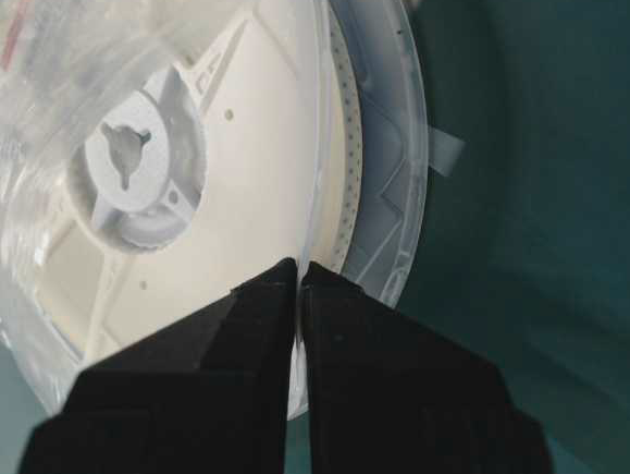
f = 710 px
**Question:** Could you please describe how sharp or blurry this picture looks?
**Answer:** The picture looks somewhat soft, with fine details a little blurred.

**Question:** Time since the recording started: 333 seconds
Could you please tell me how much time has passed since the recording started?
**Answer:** 333 seconds have passed since the recording started.

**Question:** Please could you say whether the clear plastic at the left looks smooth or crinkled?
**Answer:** It looks crinkled.

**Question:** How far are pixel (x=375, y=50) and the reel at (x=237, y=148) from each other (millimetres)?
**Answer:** 46

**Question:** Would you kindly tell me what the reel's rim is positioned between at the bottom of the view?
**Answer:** The two black gripper fingers.

